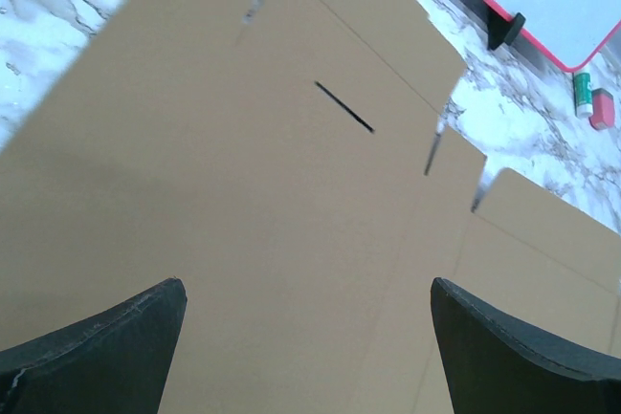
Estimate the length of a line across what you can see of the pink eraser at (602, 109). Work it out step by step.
True span ~ 5.7 cm
Edge pixels: (602, 89), (602, 129)
Span in pixels = 129 - 89 = 40 px
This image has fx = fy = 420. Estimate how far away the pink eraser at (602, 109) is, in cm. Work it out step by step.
Depth = focal length * true span / span in pixels = 420 * 5.7 / 40 = 59.9 cm
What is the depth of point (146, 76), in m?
0.233
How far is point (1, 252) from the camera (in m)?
0.186
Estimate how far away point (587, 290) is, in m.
0.519
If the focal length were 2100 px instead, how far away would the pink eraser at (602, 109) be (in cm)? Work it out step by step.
Depth = focal length * true span / span in pixels = 2100 * 5.7 / 40 = 299.2 cm
